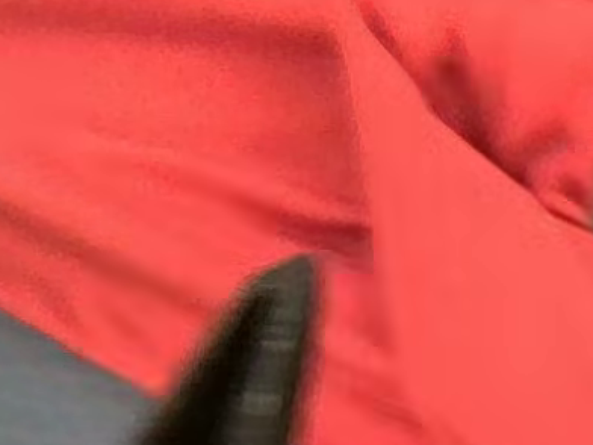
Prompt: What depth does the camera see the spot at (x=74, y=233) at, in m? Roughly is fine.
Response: 0.24 m

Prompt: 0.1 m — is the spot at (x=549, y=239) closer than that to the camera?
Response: No

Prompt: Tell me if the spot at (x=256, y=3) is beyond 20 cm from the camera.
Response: Yes

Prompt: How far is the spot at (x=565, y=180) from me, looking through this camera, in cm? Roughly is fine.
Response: 23 cm

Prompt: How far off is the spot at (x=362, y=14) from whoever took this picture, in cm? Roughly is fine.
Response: 24 cm

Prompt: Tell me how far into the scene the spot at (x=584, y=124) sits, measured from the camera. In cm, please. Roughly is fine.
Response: 23 cm

